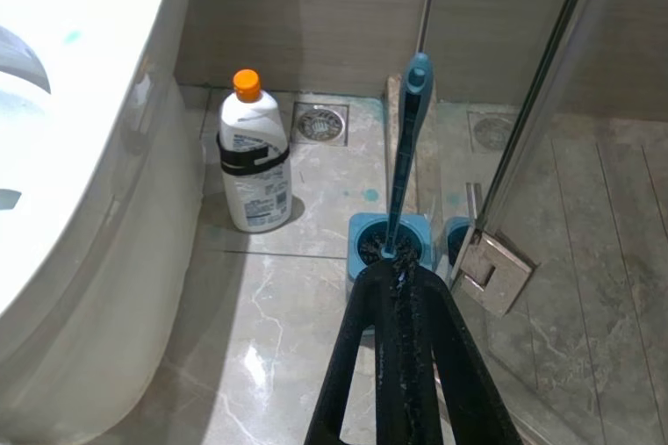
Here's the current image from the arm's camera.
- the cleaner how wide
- about 8.8 cm
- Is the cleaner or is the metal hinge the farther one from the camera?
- the cleaner
